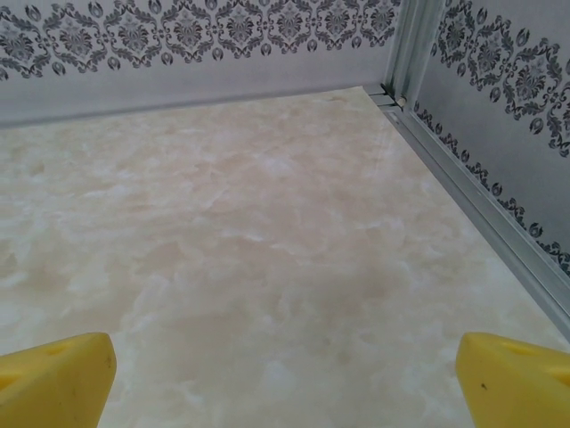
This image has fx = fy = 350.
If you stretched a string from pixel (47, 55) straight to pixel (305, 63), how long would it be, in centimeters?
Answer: Roughly 28.2 cm.
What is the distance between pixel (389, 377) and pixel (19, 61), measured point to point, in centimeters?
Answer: It's about 45.3 cm.
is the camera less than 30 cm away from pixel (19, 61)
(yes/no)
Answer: No.
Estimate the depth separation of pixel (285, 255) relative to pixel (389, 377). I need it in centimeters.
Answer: Around 5.8 cm, I think.
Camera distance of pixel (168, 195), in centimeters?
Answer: 30.4 cm, roughly.
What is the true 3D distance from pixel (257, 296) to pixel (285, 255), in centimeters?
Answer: Estimated: 4.0 cm.
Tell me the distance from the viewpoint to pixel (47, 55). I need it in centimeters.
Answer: It's about 36.3 cm away.
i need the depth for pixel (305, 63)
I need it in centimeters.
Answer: Approximately 42.5 cm.
